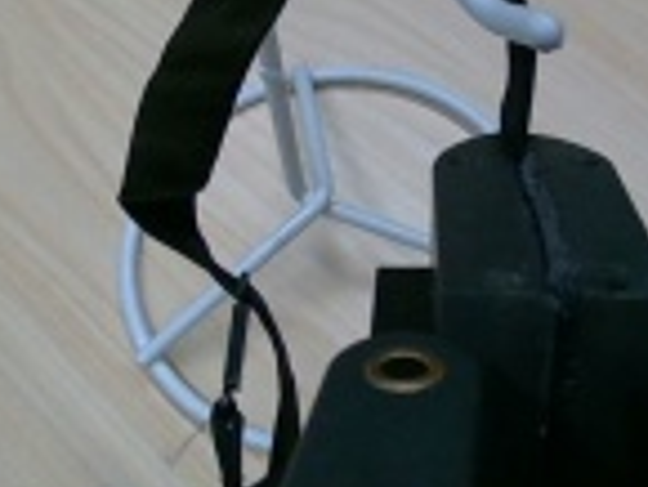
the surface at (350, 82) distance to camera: 34.2 cm
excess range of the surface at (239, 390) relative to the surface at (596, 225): 20.7 cm
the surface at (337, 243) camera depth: 31.6 cm
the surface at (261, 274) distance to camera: 31.3 cm
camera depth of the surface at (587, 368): 8.0 cm
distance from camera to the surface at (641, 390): 7.8 cm
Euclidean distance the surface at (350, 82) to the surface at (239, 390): 11.5 cm
